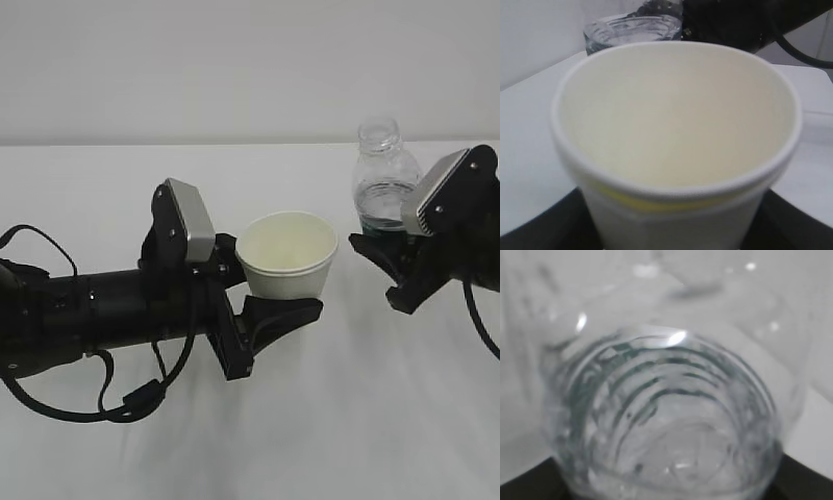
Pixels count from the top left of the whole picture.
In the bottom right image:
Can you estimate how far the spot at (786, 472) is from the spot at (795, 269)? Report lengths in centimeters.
37.0 centimeters

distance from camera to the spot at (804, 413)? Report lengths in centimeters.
35.2 centimeters

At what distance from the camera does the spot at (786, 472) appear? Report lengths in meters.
0.070 meters

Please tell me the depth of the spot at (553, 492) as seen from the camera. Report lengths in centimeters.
6.1 centimeters

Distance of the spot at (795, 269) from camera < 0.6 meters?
yep

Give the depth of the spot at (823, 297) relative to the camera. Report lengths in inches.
14.2 inches

